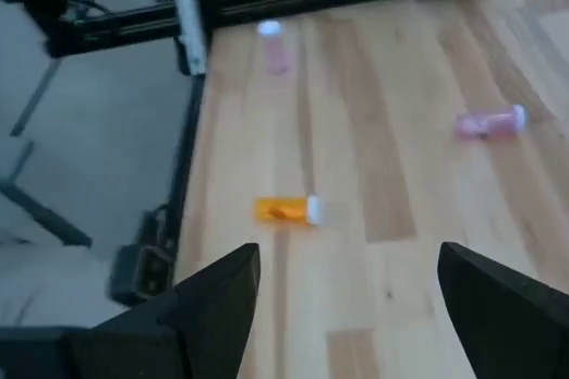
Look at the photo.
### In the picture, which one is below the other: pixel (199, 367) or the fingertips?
In the picture, pixel (199, 367) is below the fingertips.

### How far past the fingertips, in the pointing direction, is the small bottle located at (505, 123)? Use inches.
Projected onto the approach axis, the distance from the fingertips to the small bottle located at (505, 123) comes to 10.8in.

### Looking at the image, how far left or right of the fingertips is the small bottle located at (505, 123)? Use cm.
The lateral move that lines the hand up with the small bottle located at (505, 123) is 18.2cm right.

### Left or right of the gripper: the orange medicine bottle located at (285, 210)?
To line up with the orange medicine bottle located at (285, 210), the gripper must shift left.

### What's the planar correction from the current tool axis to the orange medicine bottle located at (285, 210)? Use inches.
Aligning the claw with the orange medicine bottle located at (285, 210) in gripper coordinates takes 1.8in left and 3.1in down.

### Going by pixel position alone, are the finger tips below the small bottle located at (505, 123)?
Yes.

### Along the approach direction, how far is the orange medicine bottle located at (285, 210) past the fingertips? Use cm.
The axial distance from the jaws to the orange medicine bottle located at (285, 210) is 22.5cm.

